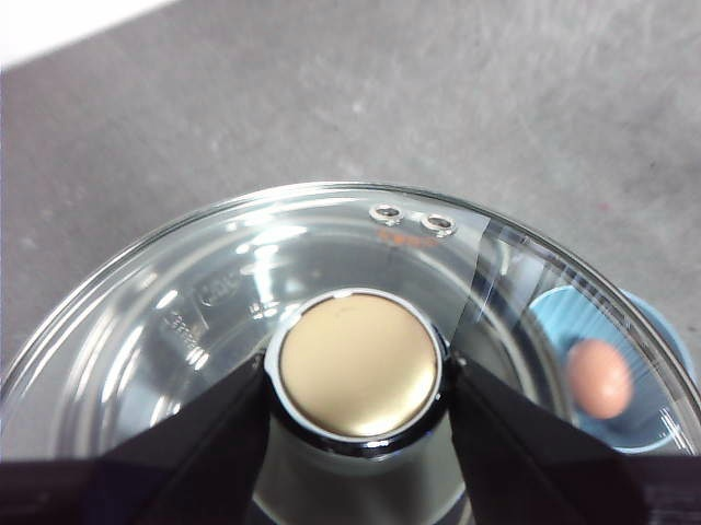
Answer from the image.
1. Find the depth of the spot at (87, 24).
558 millimetres
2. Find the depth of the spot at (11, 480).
55 millimetres
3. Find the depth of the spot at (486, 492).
97 millimetres
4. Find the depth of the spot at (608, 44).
597 millimetres
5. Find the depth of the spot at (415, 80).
548 millimetres
